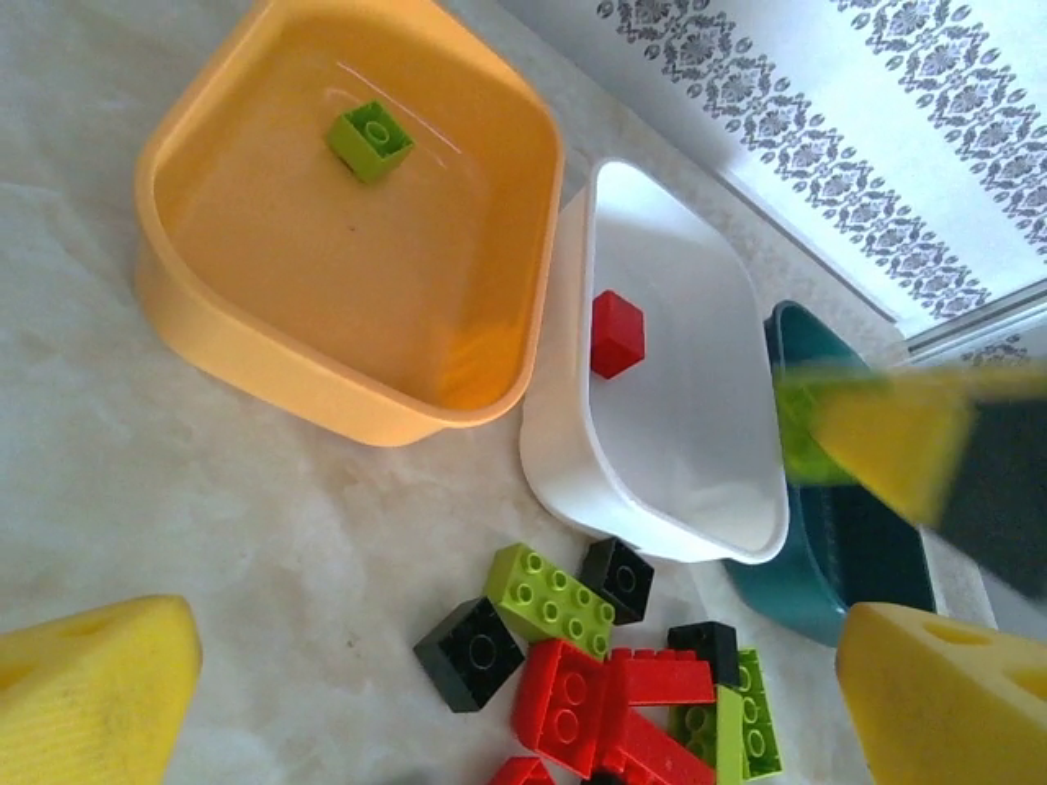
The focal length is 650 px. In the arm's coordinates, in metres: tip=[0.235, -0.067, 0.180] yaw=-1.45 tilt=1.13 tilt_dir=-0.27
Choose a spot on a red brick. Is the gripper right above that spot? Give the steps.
Red brick: at (615, 332)
Spot straight below the gripper: (190, 708)
Offset right in the image ≈ 0.179 m
Offset up in the image ≈ 0.211 m
Image right, in the arm's axes = (cos(yaw), sin(yaw)) = (cos(-1.45), sin(-1.45)) = (0.121, -0.993)
Image up, in the arm's axes = (-sin(yaw), cos(yaw)) = (0.993, 0.121)
Move = offset right * image right + offset up * image up = 0.179 * (0.121, -0.993) + 0.211 * (0.993, 0.121) = (0.231, -0.152) m
Goal = tip + move = (0.235, -0.067) + (0.231, -0.152) = (0.466, -0.219) m
Distance to move = sqrt(0.231^2 + (-0.152)^2) = 0.277 m
Lined up (within 0.02 m)? 0.277 >= 0.02, so no
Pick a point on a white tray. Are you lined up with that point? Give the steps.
White tray: at (687, 393)
Spot straight below the gripper: (190, 708)
Offset right in the image ≈ 0.276 m
Offset up in the image ≈ 0.216 m
Image right, in the arm's axes = (cos(yaw), sin(yaw)) = (cos(-1.45), sin(-1.45)) = (0.121, -0.993)
Image up, in the arm's axes = (-sin(yaw), cos(yaw)) = (0.993, 0.121)
Move = offset right * image right + offset up * image up = 0.276 * (0.121, -0.993) + 0.216 * (0.993, 0.121) = (0.248, -0.248) m
Goal = tip + move = (0.235, -0.067) + (0.248, -0.248) = (0.483, -0.315) m
Distance to move = sqrt(0.248^2 + (-0.248)^2) = 0.351 m
Lined up (within 0.02 m)? 0.351 >= 0.02, so no
